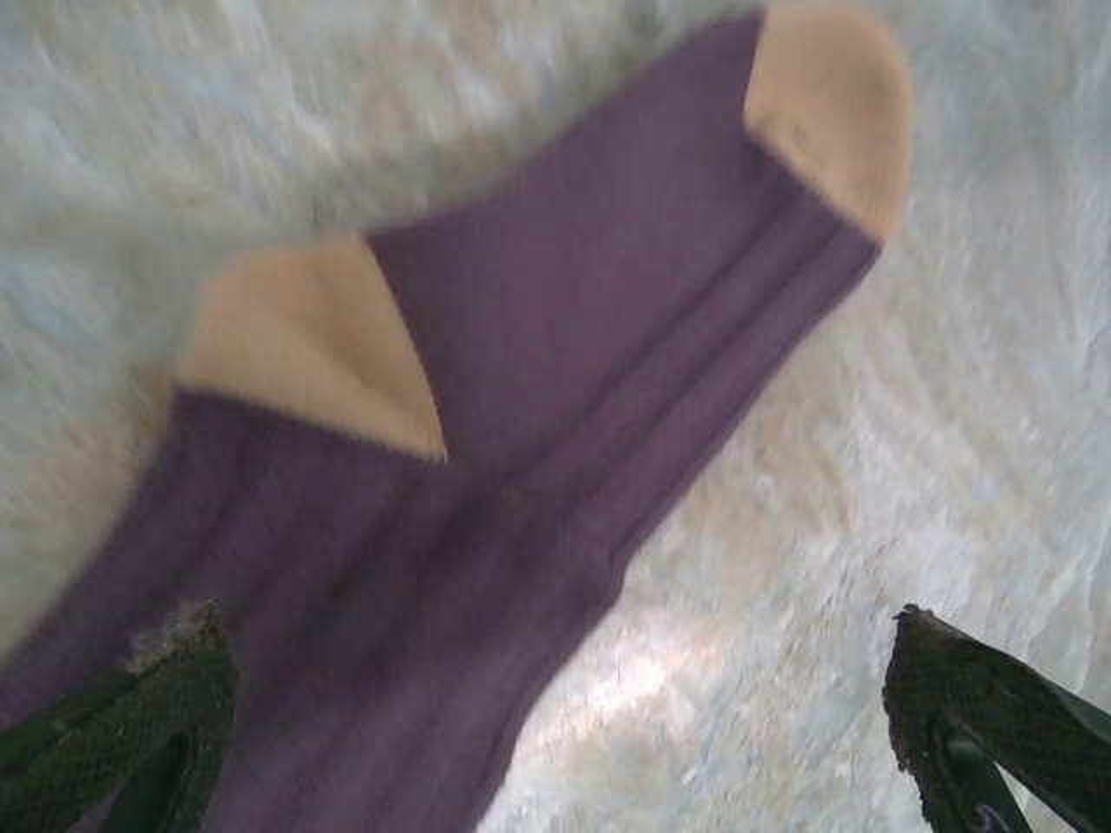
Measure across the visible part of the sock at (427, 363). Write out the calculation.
True size ≈ 9.5 cm
Opposite edges: (270, 252), (656, 524)
Size in the image = √((656 − 270)² + (524 − 252)²) = 472 px
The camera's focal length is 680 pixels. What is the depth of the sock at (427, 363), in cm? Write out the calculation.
Distance = focal length × true size / size in the image = 680 × 9.5 / 472 = 13.7 cm
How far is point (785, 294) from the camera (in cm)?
17.1
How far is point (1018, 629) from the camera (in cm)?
22.1
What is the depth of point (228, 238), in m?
0.13
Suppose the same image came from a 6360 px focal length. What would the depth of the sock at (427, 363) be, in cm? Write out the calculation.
Distance = focal length × true size / size in the image = 6360 × 9.5 / 472 = 128.0 cm
